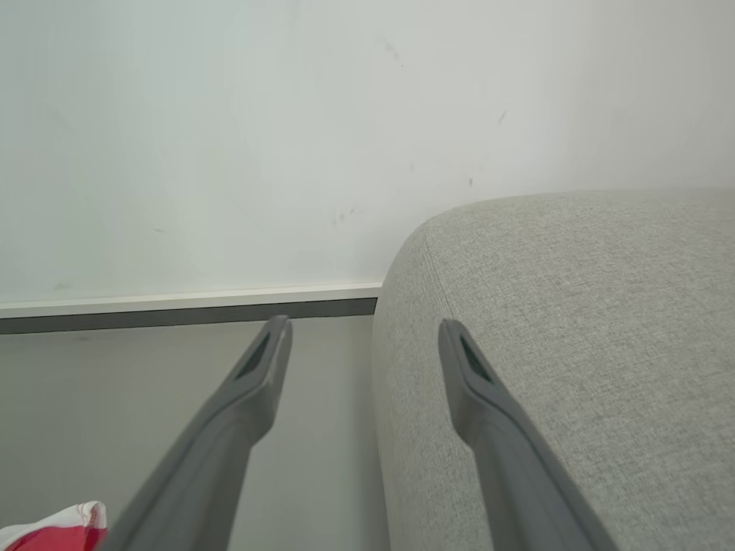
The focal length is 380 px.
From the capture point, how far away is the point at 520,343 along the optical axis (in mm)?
195

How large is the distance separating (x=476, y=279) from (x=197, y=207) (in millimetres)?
468

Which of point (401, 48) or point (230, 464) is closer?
point (230, 464)

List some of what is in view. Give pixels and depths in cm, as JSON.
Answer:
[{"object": "seat", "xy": [645, 343], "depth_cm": 17.3}, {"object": "clothing", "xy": [61, 527], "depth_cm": 24.9}]

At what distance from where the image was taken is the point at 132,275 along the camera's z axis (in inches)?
24.45

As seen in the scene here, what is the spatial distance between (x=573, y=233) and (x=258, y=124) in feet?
1.363

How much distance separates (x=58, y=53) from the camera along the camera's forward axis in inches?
17.36

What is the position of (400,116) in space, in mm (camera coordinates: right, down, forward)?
(44, -213, 517)

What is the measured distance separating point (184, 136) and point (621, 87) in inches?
23.33

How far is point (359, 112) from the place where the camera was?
509 millimetres

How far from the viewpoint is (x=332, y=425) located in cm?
52.3

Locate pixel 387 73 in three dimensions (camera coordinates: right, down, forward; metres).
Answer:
(0.025, -0.253, 0.485)

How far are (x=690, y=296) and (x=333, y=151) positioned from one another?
448 mm

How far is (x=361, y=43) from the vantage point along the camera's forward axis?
46.5 cm

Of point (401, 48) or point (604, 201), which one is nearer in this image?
point (604, 201)

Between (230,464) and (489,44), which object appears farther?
(489,44)

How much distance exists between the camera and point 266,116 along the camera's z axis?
0.502 m

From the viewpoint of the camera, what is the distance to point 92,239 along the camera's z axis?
57.8 cm
